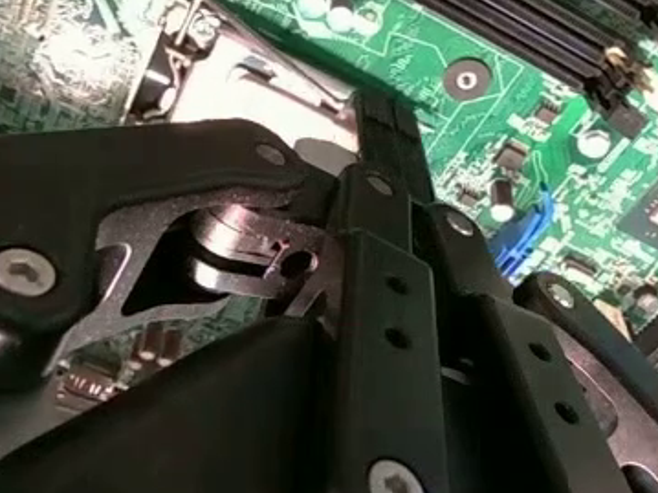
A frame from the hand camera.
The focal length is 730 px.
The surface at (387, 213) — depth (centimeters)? About 11.6 cm.
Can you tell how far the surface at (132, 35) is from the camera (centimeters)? Close to 18.1 cm.
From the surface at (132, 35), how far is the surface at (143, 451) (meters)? 0.140 m
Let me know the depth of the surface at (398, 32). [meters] It's roughly 0.176 m from the lens.
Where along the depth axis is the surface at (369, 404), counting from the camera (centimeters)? The surface at (369, 404) sits about 7.3 cm away.
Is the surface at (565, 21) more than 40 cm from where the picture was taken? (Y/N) N.
